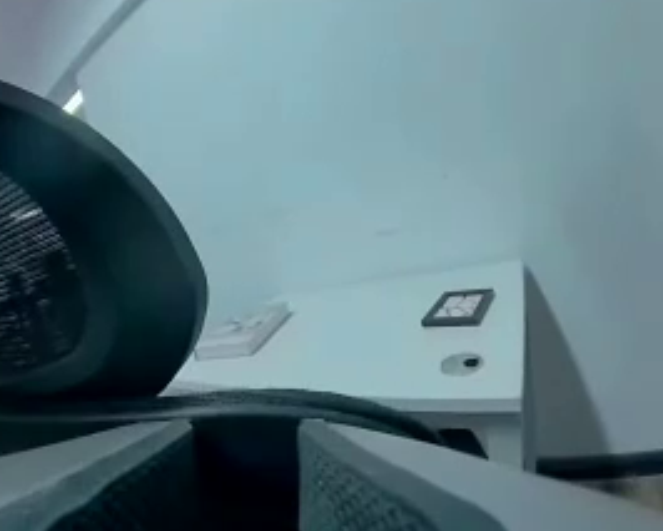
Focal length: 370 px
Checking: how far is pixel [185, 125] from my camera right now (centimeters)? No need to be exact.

136cm

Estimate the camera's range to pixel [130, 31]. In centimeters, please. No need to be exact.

134cm

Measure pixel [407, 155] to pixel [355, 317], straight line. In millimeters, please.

483mm

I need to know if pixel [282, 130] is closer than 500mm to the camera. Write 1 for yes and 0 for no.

0

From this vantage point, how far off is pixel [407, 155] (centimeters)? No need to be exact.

106cm

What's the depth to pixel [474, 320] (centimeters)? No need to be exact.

73cm

